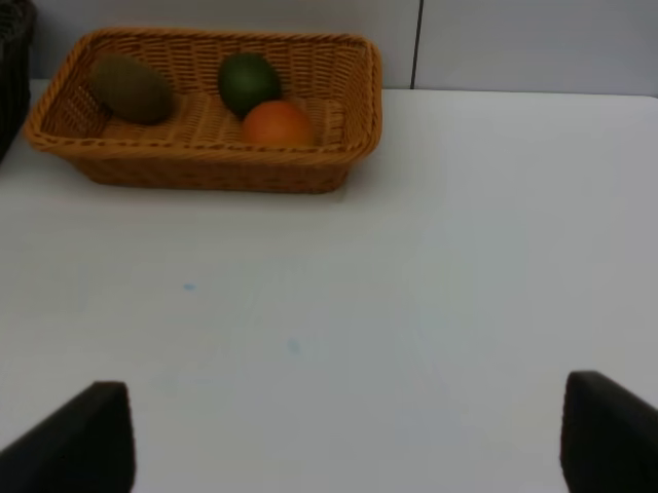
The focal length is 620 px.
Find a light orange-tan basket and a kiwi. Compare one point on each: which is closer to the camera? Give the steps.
Light orange-tan basket: at (207, 154), depth ≈ 48.9 cm
Kiwi: at (130, 89), depth ≈ 57.6 cm
Comparison: 48.9 < 57.6
Answer: light orange-tan basket
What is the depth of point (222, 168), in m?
0.520
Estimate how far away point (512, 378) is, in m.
0.427
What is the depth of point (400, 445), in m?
0.394
